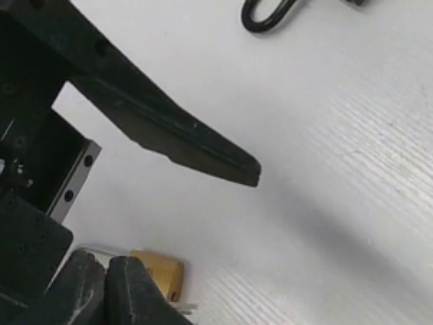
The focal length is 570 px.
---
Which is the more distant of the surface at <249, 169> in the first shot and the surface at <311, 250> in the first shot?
The surface at <311, 250> in the first shot.
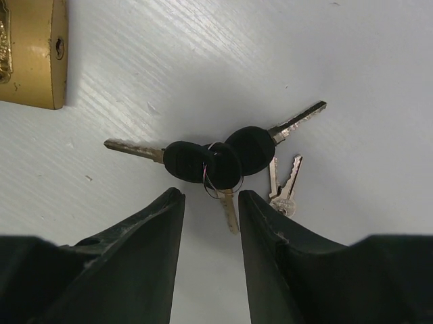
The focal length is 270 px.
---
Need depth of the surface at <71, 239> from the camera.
16.8 centimetres.
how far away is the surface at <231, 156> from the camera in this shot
14.5 centimetres.
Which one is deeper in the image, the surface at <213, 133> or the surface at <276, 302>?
The surface at <213, 133>.
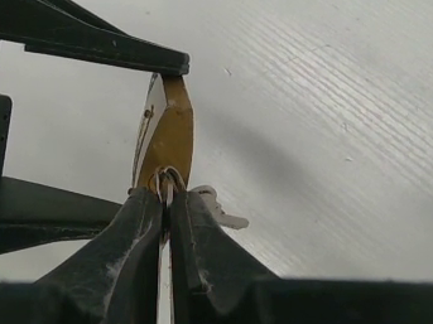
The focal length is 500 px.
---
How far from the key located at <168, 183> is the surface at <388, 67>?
23.0 centimetres.
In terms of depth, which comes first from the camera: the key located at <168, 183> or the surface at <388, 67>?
The key located at <168, 183>.
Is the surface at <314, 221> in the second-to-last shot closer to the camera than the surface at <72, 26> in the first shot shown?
Yes.
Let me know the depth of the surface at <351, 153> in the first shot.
38.4 centimetres.
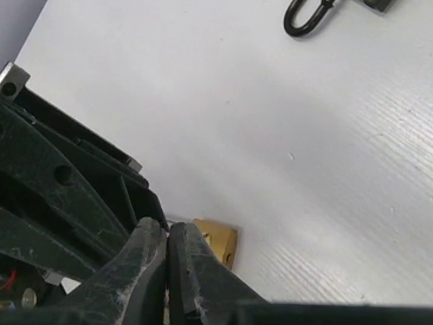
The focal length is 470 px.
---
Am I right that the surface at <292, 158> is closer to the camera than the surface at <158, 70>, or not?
Yes.
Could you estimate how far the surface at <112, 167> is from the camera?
21.8 centimetres.
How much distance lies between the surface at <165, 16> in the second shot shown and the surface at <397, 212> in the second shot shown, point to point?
18.6 centimetres.
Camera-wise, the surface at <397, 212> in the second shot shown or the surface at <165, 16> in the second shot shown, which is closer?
The surface at <165, 16> in the second shot shown.
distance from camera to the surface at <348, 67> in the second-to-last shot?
34.4 centimetres.
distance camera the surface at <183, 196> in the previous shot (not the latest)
12.9 centimetres.
